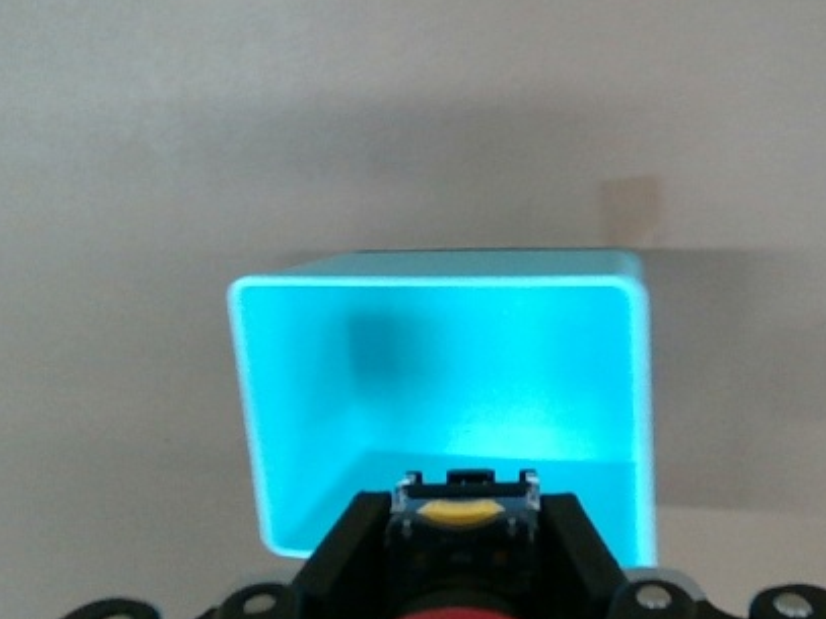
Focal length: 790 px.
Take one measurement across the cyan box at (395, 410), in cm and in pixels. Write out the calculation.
True size ~ 14.1 cm
Edge pixels: (244, 413), (650, 406)
Size in pixels = sqrt((650 - 244)**2 + (413 - 406)**2) = 406 px
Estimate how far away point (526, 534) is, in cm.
13.5
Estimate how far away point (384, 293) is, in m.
0.332
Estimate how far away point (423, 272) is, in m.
0.263
